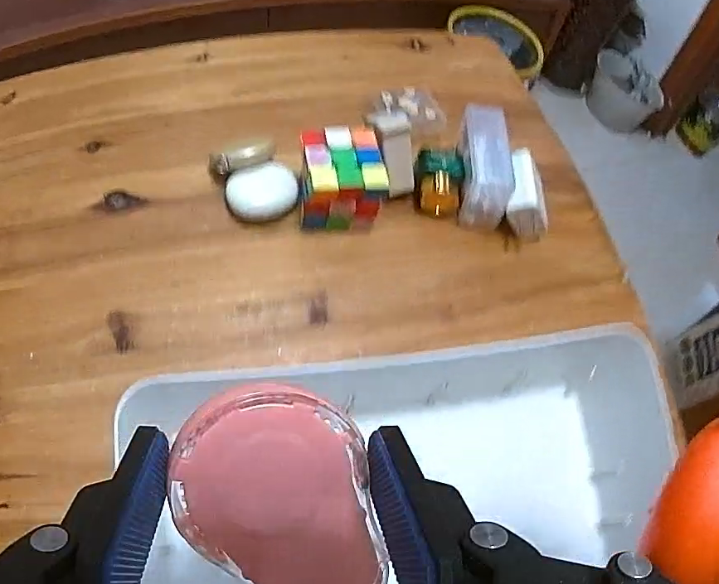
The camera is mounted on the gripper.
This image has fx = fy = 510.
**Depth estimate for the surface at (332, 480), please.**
10.3 cm

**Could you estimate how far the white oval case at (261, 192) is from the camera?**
35.4 cm

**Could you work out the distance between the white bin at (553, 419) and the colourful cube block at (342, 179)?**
22.2 cm

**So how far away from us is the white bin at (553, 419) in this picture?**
33.8 cm

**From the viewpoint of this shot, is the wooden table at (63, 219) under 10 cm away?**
no

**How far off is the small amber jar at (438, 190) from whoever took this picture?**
37.4 cm

